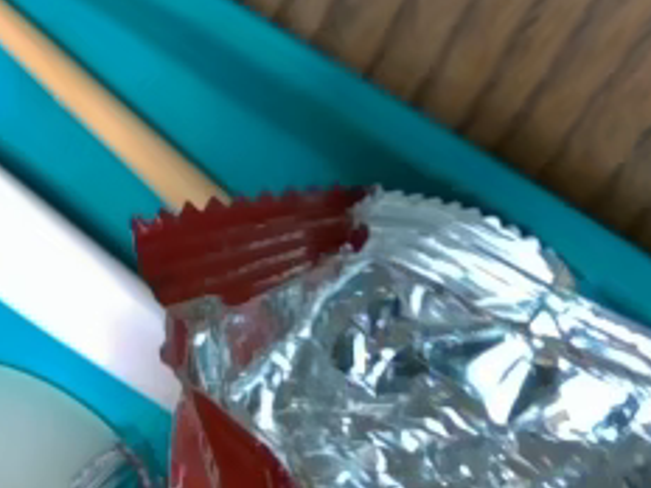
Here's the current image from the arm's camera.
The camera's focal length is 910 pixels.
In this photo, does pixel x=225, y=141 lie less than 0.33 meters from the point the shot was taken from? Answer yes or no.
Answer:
yes
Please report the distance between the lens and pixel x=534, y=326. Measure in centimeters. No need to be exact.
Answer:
roughly 11 centimeters
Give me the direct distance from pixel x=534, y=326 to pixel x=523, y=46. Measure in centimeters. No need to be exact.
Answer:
roughly 4 centimeters
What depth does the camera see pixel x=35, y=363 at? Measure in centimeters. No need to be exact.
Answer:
roughly 15 centimeters
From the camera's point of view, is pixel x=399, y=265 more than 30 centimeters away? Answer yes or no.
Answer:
no
